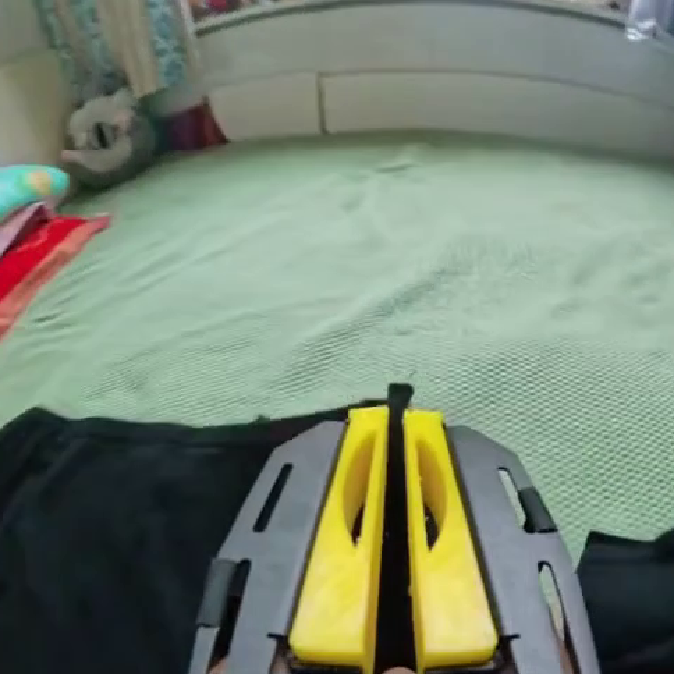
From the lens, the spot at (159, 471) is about 35cm away.
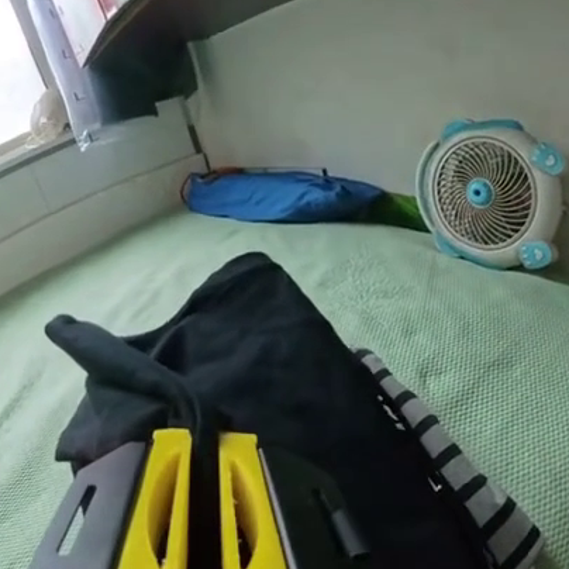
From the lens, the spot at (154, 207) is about 170cm away.
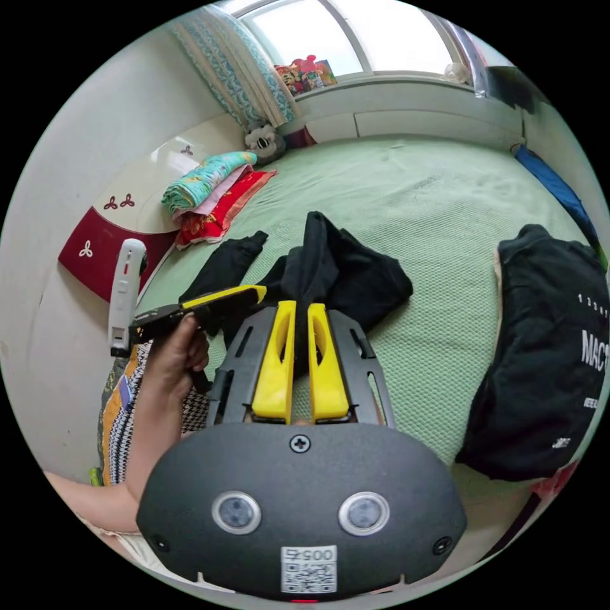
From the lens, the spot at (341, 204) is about 50cm away.
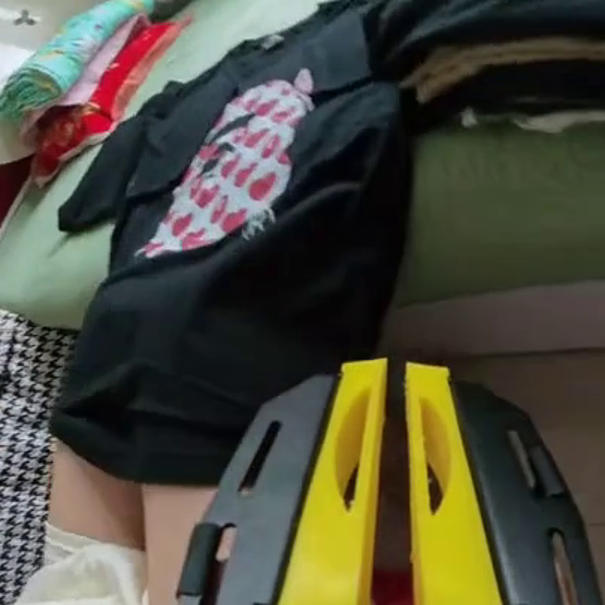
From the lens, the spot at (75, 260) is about 77cm away.
